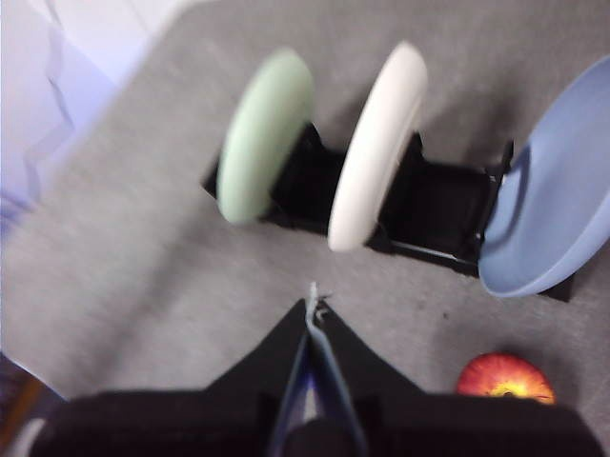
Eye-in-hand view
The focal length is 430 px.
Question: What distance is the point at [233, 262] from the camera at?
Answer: It's about 546 millimetres away.

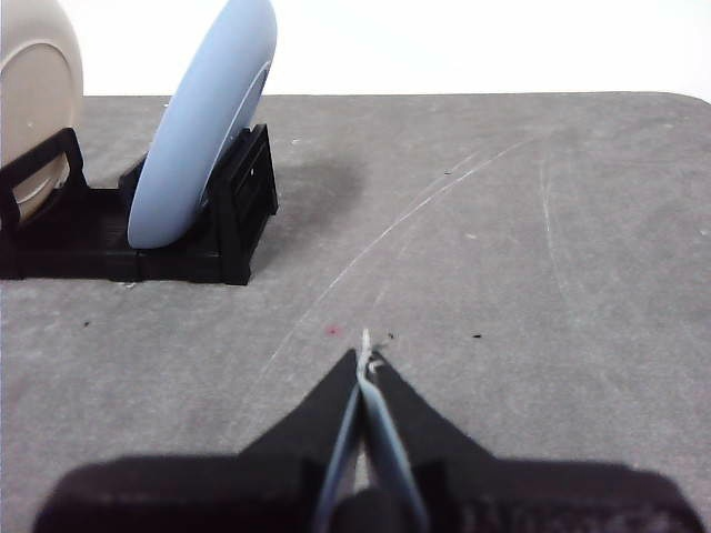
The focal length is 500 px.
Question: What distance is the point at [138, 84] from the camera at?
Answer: It's about 732 millimetres away.

